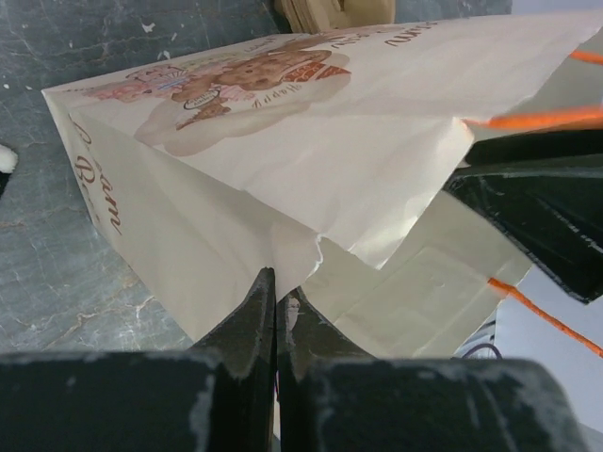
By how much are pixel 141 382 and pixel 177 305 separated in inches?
7.88

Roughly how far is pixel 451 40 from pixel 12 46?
0.290m

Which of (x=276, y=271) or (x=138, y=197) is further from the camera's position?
(x=138, y=197)

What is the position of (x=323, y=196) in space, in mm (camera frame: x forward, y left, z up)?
(133, -7, 10)

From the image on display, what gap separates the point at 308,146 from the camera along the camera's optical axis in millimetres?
154

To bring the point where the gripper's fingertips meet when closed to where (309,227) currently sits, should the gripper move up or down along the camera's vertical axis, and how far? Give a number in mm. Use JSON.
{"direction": "up", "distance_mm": 19}

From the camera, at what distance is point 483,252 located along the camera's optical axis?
0.267m

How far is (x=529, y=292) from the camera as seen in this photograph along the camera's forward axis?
28.82 inches

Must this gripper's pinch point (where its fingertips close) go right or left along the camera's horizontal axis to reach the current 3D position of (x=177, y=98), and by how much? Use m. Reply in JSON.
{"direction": "left", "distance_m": 0.062}

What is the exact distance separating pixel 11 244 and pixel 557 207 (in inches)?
13.54

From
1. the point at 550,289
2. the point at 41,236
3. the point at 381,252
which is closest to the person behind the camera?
the point at 381,252

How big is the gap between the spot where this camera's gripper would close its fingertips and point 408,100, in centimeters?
9.0

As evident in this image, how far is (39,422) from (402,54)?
226mm

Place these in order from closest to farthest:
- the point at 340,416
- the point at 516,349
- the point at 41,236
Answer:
the point at 340,416 → the point at 41,236 → the point at 516,349

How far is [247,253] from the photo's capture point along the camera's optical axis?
0.154 m

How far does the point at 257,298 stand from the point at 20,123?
276 mm

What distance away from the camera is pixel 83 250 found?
32.2 cm

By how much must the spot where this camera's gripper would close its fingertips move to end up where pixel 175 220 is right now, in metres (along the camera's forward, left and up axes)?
(0.045, 0.051, 0.022)

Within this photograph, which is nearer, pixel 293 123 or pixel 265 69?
pixel 293 123

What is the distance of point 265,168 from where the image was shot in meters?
0.149

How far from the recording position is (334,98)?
181 millimetres

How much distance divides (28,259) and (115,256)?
0.209ft

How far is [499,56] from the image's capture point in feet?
0.637

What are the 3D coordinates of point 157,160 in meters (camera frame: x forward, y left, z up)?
(0.185, 0.067, 0.030)

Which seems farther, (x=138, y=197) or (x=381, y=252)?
(x=138, y=197)

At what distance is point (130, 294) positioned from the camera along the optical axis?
351 millimetres

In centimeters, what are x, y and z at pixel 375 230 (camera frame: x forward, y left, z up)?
(12.2, -2.2, -0.1)
